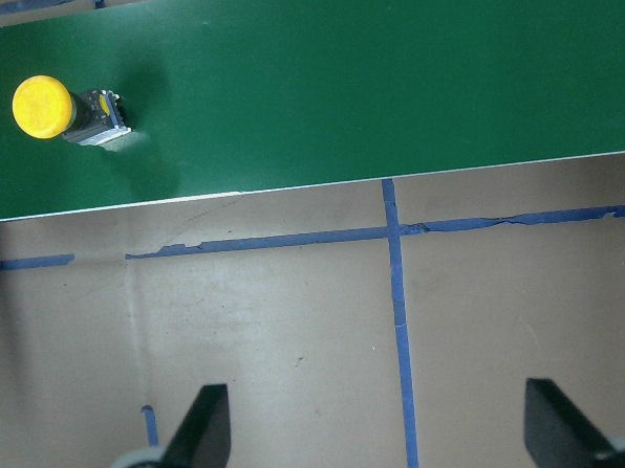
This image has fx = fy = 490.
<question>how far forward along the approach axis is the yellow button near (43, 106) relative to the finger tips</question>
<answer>0.152 m</answer>
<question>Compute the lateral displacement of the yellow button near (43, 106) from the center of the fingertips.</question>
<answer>left 0.194 m</answer>
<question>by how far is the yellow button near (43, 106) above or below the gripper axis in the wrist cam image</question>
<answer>up 0.110 m</answer>
